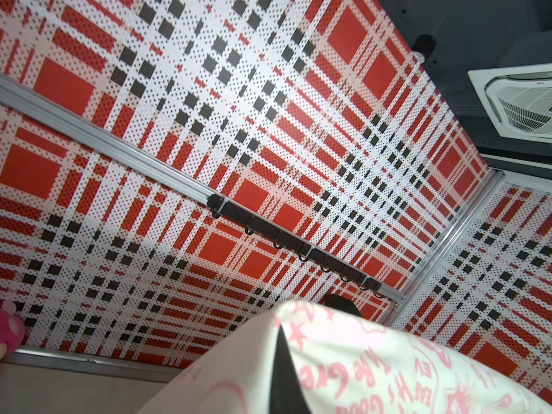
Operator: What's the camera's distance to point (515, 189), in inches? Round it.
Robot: Approximately 29 inches.
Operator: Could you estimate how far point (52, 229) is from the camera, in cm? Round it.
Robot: Estimated at 42 centimetres.
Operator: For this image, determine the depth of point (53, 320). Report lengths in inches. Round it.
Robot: Its depth is about 19 inches.
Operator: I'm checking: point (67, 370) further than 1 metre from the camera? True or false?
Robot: false
